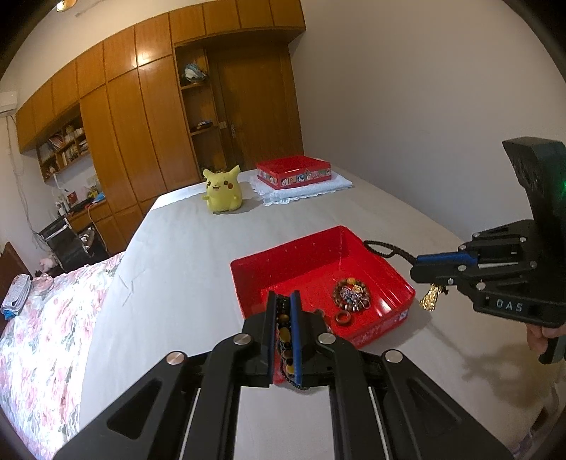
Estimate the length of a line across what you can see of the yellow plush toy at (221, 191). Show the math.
Real size ≈ 13.4 cm
Edges: (220, 172), (223, 211)
Size in the image = √((223 − 220)² + (211 − 172)²) = 39 px
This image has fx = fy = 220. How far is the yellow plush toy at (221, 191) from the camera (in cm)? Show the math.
Distance = focal length × real size ÷ size in the image = 220 × 13.4 ÷ 39 = 75.6 cm
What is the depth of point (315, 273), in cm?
44.3
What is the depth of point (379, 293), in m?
0.37
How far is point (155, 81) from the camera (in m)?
1.34
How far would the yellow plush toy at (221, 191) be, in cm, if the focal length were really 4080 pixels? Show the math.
Distance = focal length × real size ÷ size in the image = 4080 × 13.4 ÷ 39 = 1401.8 cm
